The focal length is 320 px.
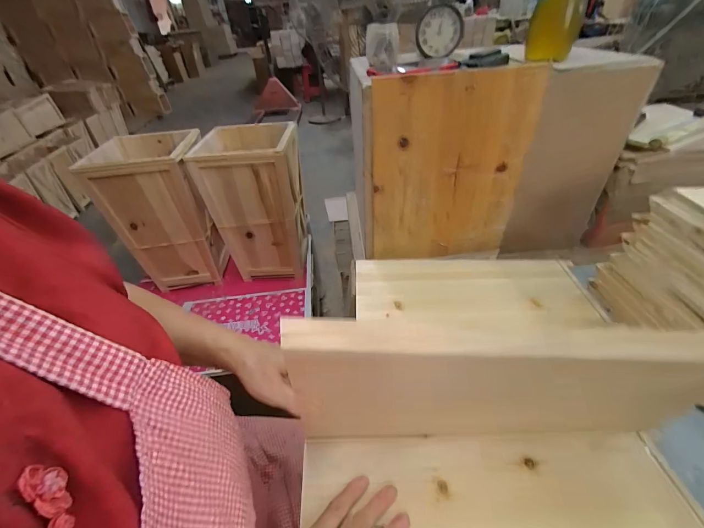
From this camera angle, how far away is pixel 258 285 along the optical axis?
3.511 feet

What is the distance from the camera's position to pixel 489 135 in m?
0.547

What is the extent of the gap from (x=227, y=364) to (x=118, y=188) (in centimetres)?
72.9

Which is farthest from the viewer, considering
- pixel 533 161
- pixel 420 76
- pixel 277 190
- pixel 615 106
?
pixel 277 190

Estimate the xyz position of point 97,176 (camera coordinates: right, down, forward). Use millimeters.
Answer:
(-631, -218, 785)

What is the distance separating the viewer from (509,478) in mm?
367

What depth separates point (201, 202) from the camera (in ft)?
2.880

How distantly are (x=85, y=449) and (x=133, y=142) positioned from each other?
1036 mm

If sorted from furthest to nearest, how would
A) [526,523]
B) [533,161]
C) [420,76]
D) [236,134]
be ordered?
[236,134] → [533,161] → [420,76] → [526,523]

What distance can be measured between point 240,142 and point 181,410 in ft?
2.925

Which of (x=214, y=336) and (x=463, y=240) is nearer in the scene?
(x=214, y=336)

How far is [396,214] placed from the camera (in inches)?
25.19

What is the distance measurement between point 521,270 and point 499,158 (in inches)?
8.77

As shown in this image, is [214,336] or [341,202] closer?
[214,336]

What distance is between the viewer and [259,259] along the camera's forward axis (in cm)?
102.8

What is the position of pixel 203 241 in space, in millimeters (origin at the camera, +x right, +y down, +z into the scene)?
(-451, -68, 962)

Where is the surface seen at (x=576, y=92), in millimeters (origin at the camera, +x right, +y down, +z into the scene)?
(380, -290, 536)

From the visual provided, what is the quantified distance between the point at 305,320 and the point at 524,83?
0.499 metres

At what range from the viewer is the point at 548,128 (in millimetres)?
588

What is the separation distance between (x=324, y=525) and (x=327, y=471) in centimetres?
6.0

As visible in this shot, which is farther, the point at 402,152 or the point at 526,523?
the point at 402,152

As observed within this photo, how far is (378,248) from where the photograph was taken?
0.704 m

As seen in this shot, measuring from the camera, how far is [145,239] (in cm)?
92.0
